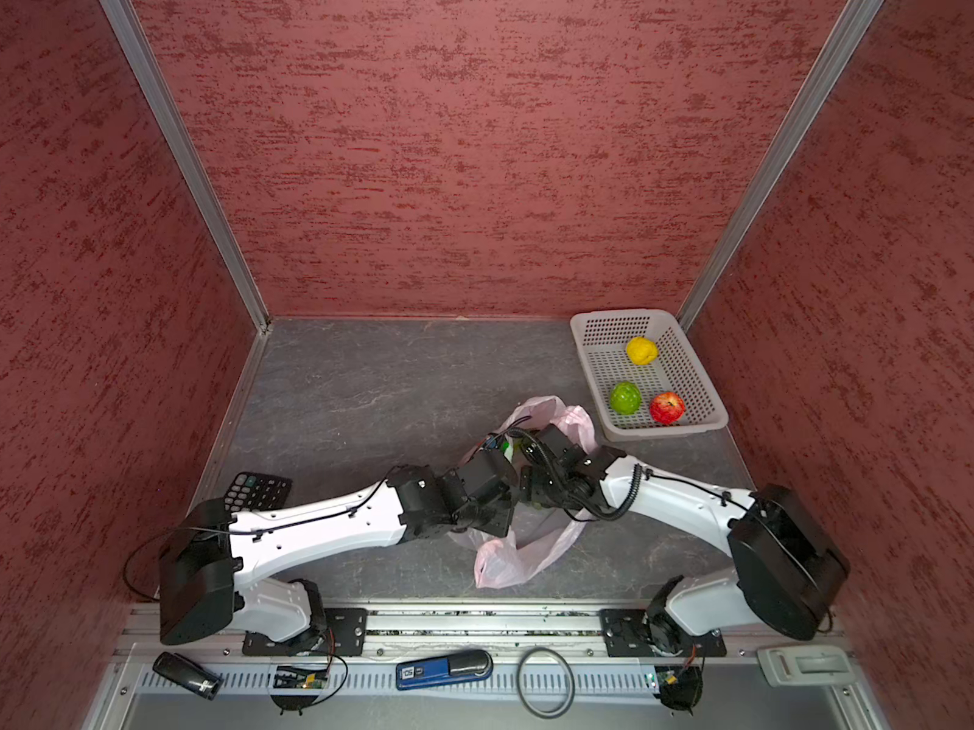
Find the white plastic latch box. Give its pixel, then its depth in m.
(788, 666), 0.698 m
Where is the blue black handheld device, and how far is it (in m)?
(457, 665), 0.675 m
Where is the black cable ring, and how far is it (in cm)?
(541, 649), 73.2 cm
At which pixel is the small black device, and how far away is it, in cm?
(198, 679), 68.2 cm
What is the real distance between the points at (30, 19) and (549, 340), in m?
1.10
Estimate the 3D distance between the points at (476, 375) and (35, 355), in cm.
81.7
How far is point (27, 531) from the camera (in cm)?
58.5
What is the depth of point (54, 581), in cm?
62.0
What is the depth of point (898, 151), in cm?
67.7
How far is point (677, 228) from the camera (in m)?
1.05
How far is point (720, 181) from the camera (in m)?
0.97
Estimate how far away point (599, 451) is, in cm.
65.6
